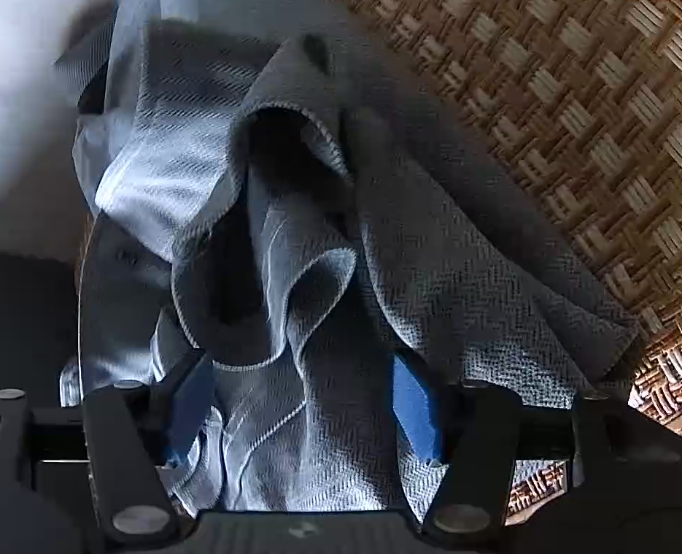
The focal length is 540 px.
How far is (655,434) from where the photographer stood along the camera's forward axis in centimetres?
7.8

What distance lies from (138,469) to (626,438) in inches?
3.03

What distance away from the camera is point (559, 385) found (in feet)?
0.405

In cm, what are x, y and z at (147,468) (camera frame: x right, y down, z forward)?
(-2.7, 2.7, 6.9)

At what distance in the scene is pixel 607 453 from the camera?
71 millimetres

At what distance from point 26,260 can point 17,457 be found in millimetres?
663

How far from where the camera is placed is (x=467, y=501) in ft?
0.210

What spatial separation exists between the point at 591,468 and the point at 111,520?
6.5cm

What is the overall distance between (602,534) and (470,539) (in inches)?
0.65

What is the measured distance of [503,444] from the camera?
0.260 ft

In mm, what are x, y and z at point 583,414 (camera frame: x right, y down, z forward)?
(42, 24, 85)

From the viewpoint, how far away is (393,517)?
62mm

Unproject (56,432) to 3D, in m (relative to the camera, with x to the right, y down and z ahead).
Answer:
(-0.048, 0.027, 0.080)

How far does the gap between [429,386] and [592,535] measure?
0.174 feet

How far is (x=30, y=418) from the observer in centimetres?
7.9

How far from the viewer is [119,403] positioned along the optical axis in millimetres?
88

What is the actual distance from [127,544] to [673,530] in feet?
0.216

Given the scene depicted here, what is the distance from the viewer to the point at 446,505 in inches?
2.48
